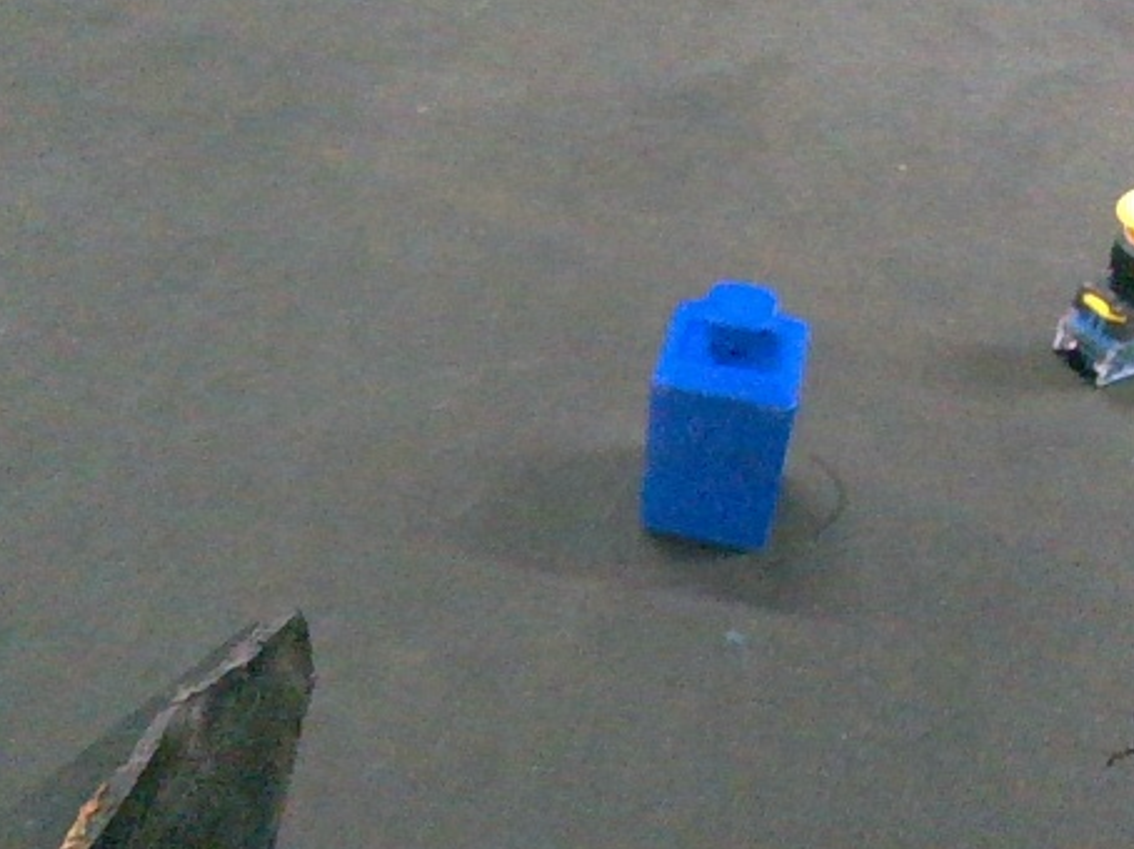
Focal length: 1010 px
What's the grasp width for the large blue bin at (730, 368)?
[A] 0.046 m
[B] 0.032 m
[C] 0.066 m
A
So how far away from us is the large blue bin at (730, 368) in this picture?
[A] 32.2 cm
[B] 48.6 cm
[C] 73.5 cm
A
